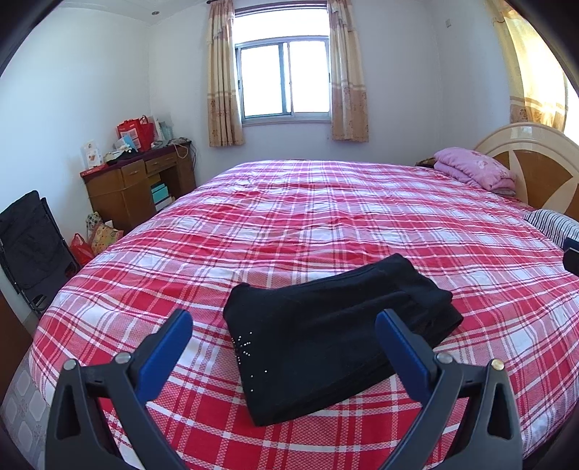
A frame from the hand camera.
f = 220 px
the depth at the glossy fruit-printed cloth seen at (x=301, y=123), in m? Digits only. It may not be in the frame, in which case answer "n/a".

n/a

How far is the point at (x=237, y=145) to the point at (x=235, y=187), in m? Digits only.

1.68

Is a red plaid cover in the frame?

yes

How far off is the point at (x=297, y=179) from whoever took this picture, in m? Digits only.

0.85

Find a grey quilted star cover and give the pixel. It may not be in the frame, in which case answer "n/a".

n/a

